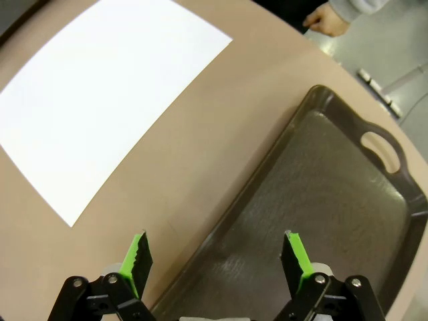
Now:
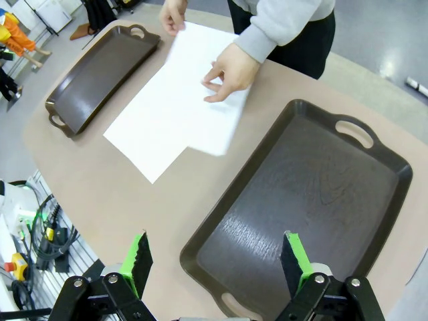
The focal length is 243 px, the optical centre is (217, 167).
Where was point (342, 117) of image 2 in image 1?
[376, 128]
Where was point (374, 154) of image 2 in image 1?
[395, 181]
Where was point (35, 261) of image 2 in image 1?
out of view
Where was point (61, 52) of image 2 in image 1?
out of view
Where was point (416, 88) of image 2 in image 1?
[368, 82]
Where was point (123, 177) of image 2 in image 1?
[10, 182]
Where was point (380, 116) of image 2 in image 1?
[402, 131]
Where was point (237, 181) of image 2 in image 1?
[225, 220]
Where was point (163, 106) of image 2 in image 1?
[87, 52]
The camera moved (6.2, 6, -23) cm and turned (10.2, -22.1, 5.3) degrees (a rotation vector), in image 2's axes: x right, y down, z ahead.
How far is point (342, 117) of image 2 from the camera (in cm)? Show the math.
Match in image 1: (376, 128)
Lens distortion: too large to triangulate
Depth by eye ≈ 41.5 cm
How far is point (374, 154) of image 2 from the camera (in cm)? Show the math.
Match in image 1: (395, 181)
Lens distortion: too large to triangulate
Depth by eye ≈ 39.8 cm
